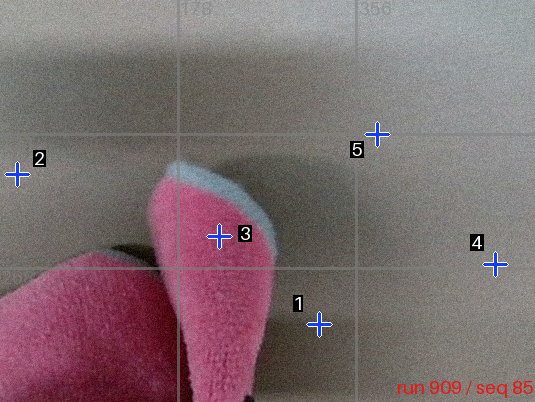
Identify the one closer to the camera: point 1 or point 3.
point 3

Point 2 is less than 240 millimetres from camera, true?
yes

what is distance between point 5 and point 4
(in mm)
approximately 58 millimetres

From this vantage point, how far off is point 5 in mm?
approximately 184 millimetres

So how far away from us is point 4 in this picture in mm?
approximately 192 millimetres

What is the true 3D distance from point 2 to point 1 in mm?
approximately 110 millimetres

